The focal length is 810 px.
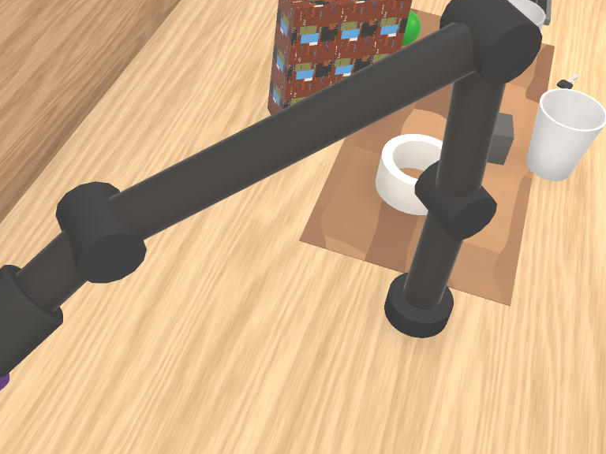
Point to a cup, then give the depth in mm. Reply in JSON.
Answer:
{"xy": [559, 140], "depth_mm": 1053}

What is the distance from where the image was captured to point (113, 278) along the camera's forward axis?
25.58 inches

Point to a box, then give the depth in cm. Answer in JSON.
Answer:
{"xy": [331, 37], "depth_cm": 102.6}

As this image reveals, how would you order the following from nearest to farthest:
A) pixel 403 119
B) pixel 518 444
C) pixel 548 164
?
pixel 518 444
pixel 548 164
pixel 403 119

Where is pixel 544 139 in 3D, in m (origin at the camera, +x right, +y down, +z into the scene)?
(0.318, -0.115, 1.069)

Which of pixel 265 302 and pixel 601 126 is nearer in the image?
pixel 265 302

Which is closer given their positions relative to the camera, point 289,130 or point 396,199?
point 289,130

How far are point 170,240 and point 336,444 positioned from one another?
31.7 cm

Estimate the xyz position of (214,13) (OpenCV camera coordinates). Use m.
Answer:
(-0.143, -0.343, 1.307)

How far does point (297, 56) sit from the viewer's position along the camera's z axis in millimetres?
1029

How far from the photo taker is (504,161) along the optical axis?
1.117m

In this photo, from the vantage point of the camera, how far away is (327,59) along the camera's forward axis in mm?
1050

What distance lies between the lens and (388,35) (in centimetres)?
105.7

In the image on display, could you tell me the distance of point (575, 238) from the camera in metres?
1.040

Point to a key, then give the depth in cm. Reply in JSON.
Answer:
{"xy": [567, 82], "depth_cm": 127.9}

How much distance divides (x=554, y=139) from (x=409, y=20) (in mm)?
332

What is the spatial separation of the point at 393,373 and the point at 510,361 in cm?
13.5

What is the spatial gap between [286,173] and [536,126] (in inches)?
13.34

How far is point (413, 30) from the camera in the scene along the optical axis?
4.150 feet

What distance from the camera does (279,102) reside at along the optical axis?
109.4 cm
